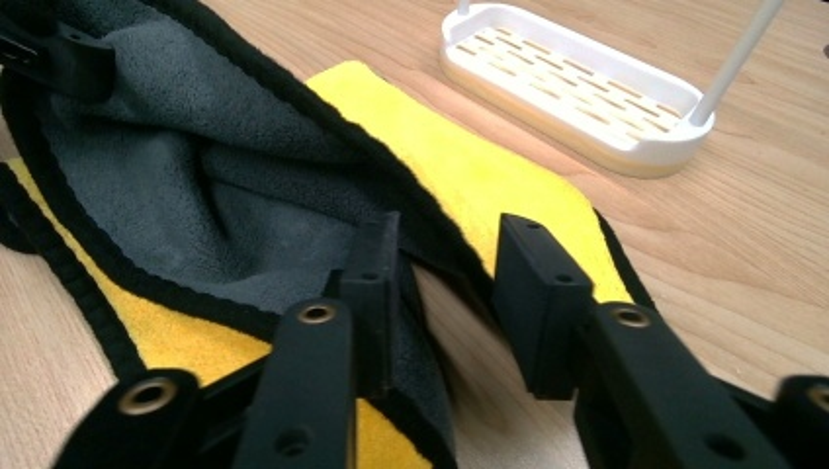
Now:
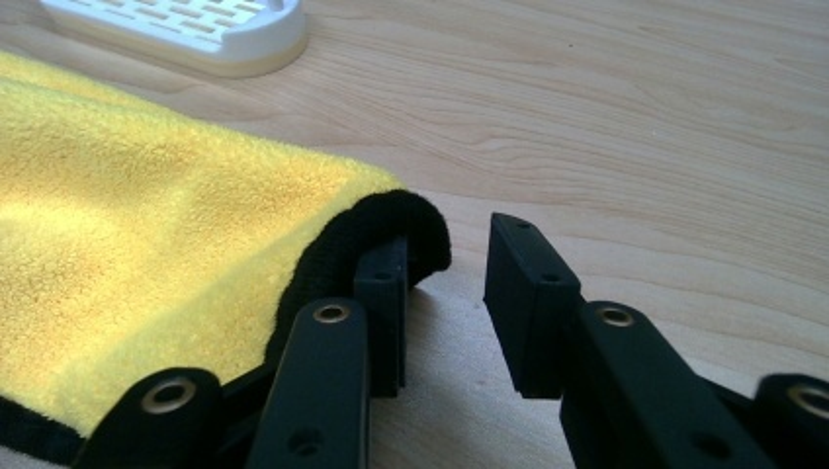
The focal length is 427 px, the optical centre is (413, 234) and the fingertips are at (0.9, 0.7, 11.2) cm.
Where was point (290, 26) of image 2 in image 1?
[699, 142]
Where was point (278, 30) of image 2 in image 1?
[692, 144]
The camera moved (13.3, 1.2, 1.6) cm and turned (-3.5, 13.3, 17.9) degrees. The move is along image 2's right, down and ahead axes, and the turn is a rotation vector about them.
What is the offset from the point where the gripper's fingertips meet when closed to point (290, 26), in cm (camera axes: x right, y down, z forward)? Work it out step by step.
Same point in image 1: (699, 142)
Lens distortion: small
With the camera's turn undone = (699, 142) rotated by (3.5, -13.3, -17.9) degrees = (538, 64)
Disparity in x = 538 - 290 = 248 px
Pixels from centre = 538 - 413 = 125 px
Depth = (focal length * move right - pixels from centre * move ahead) / disparity = (427 * 13.3 - 125 * 1.6) / 248 = (5679.1 - 200) / 248 = 5479.1 / 248 = 22.1 cm
Right of the camera = (x - centre x) * depth / focal length = (290 - 413) * 22.1 / 427 = -6.4 cm
Down from the camera = (y - centre y) * depth / focal length = (26 - 234) * 22.1 / 427 = -10.8 cm
Offset = (right, down, depth) - fingertips = (-6.4, -10.8, 22.1) - (0.9, 0.7, 11.2) = (-7.3, -11.5, 10.9) cm
If I closed now, would that point be between the fingertips? no
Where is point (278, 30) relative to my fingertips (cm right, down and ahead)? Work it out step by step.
Same point in image 1: (692, 144)
Lens distortion: small
With the camera's turn undone = (692, 144) rotated by (3.5, -13.3, -17.9) degrees = (533, 67)
Disparity in x = 533 - 278 = 255 px
Pixels from centre = 533 - 413 = 120 px
Depth = (focal length * move right - pixels from centre * move ahead) / disparity = (427 * 13.3 - 120 * 1.6) / 255 = (5679.1 - 192) / 255 = 5487.1 / 255 = 21.5 cm
Right of the camera ~ -6.9 cm
Down from the camera ~ -10.4 cm
Offset = (right, down, depth) - fingertips = (-6.9, -10.4, 21.5) - (0.9, 0.7, 11.2) = (-7.8, -11.1, 10.3) cm
If I closed now, would that point be between the fingertips? no
